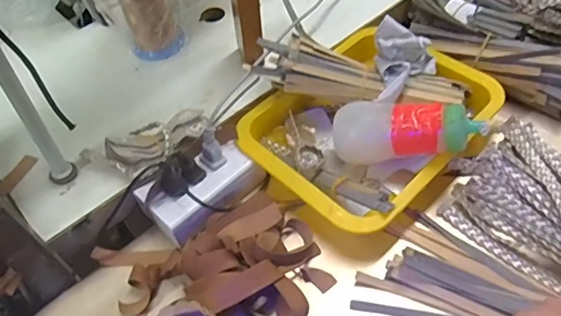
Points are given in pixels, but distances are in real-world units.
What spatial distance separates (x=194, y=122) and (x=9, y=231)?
0.21 m

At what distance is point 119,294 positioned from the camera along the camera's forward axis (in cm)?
45.7

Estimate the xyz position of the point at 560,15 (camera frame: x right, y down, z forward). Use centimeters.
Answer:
(32.4, -16.5, 56.3)

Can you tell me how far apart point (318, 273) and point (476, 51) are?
12.46 inches

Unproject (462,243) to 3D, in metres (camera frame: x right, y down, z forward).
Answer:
(0.173, 0.081, 0.462)

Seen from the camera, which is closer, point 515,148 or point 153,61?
point 515,148

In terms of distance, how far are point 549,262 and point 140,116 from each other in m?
0.44

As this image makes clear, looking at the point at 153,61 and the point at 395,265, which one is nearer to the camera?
the point at 395,265

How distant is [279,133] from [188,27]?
20.9 cm

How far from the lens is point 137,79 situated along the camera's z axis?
1.963ft

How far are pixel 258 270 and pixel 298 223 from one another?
3.04 inches

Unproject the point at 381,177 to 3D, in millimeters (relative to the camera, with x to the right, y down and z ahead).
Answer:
(107, 20, 515)

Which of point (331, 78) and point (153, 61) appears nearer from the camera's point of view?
point (331, 78)

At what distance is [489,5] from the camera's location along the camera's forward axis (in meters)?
0.62

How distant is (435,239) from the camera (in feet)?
1.53

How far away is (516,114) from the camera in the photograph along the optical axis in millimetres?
560

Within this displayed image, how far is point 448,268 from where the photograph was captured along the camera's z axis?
0.44 meters

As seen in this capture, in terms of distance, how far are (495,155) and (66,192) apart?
16.95 inches

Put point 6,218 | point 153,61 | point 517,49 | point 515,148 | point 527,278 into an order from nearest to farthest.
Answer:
point 6,218
point 527,278
point 515,148
point 517,49
point 153,61

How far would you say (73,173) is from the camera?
510 mm

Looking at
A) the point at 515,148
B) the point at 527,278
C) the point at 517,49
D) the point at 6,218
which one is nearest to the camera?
the point at 6,218

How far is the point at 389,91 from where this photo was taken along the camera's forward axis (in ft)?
1.65

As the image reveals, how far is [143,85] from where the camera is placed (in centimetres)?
59.2
